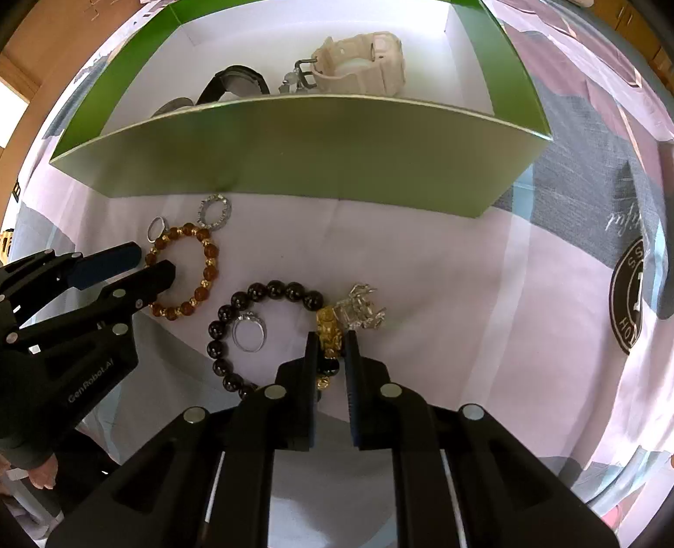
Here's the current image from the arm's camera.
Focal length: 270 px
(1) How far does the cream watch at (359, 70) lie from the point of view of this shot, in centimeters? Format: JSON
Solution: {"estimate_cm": 11.2}
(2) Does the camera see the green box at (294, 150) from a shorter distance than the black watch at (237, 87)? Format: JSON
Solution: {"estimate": true}
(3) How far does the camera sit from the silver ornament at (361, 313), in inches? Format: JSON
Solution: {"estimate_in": 4.8}
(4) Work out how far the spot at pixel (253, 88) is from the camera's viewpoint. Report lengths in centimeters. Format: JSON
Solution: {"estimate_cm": 13.9}
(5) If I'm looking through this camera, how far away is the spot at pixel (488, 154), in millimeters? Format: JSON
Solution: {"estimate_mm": 74}
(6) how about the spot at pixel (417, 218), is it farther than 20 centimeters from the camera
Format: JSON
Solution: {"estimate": false}
